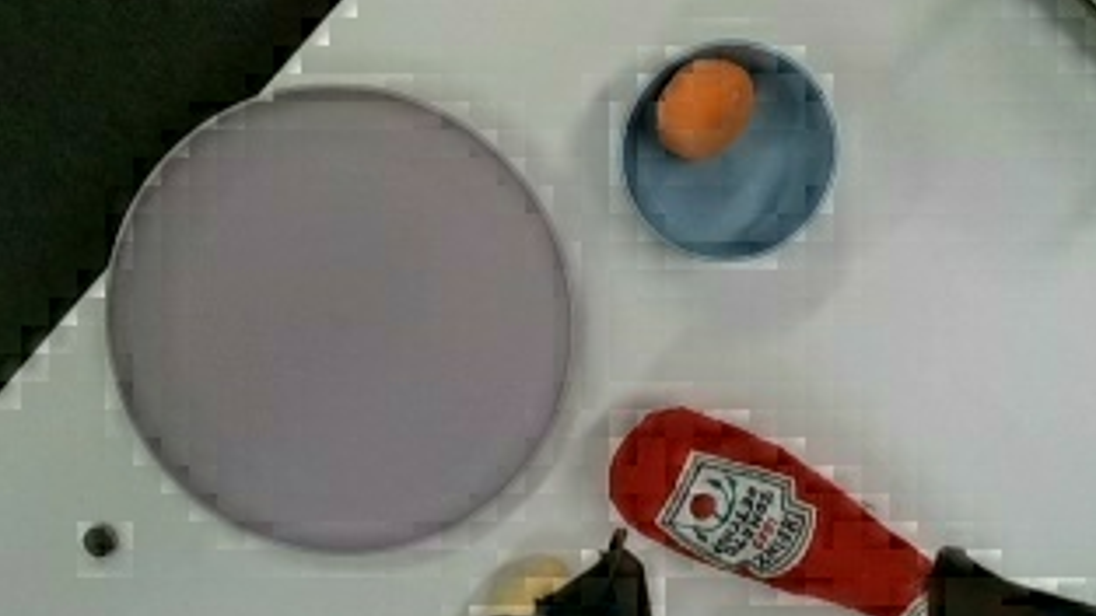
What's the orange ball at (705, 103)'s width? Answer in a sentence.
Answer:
The real width of the orange ball at (705, 103) is roughly 5.0 cm.
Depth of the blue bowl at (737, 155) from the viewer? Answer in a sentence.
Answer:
From the lens, the blue bowl at (737, 155) is about 57.2 cm away.
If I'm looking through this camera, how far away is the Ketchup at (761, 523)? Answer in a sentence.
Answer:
Along the camera's viewing axis, the Ketchup at (761, 523) is 54.7 cm out.
